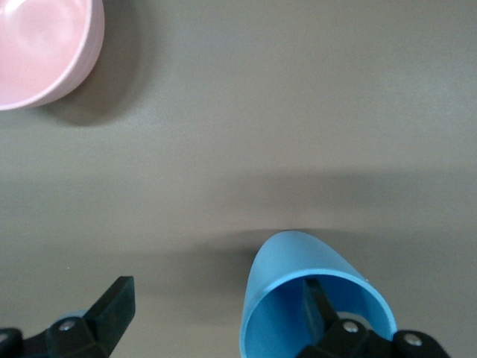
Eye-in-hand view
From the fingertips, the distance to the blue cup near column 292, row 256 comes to 4 centimeters.
